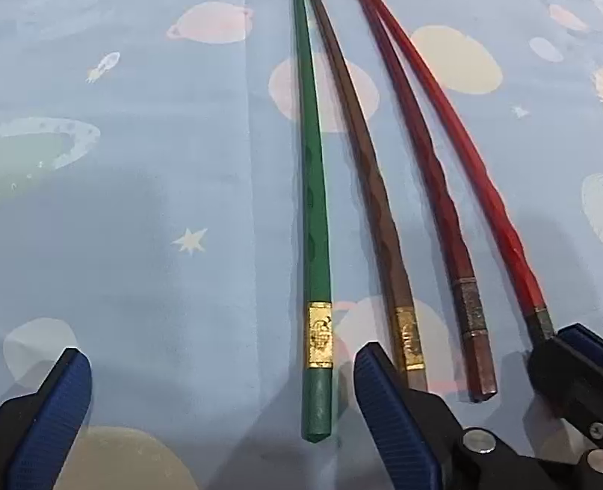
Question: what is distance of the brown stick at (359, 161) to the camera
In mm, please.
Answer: approximately 170 mm

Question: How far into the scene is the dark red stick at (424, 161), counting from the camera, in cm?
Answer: approximately 17 cm

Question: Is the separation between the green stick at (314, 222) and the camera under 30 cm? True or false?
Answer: true

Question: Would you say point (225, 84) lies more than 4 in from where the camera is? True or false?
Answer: true

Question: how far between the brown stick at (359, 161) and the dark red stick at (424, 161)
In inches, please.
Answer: approximately 1 in

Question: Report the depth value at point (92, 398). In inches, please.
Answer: approximately 5 in

